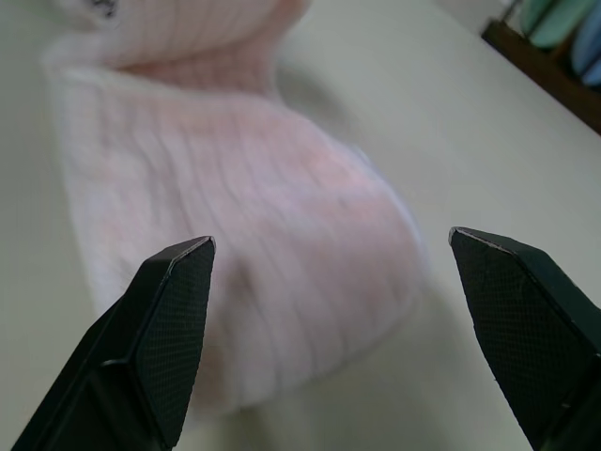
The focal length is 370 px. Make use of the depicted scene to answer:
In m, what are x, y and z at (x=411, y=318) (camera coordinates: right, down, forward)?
(0.045, 0.036, 0.144)

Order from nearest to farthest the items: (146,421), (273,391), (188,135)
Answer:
(146,421) < (273,391) < (188,135)

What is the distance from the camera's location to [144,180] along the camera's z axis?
15.0 centimetres

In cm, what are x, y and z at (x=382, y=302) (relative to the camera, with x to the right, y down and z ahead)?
(3.4, 3.0, 14.5)

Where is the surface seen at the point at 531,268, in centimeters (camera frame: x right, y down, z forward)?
(4.5, 0.8, 7.0)

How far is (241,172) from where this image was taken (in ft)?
0.549

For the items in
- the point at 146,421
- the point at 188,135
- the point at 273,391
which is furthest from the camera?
the point at 188,135

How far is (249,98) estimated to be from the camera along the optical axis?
20.0 cm

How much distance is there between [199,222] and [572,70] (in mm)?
419

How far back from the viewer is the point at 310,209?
0.527 feet

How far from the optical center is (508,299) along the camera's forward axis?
75 millimetres

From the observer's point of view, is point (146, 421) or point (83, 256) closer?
point (146, 421)

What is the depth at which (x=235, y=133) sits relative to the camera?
0.595 ft

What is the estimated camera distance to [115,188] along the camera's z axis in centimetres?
14.6

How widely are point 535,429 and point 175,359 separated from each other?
0.069 meters

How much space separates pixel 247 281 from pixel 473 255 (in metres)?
0.076

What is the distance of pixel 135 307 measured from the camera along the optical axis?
0.065 m

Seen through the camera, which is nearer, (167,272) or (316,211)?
(167,272)

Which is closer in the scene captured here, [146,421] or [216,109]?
[146,421]

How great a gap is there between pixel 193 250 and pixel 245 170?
8.7cm

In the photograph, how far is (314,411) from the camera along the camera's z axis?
119 mm
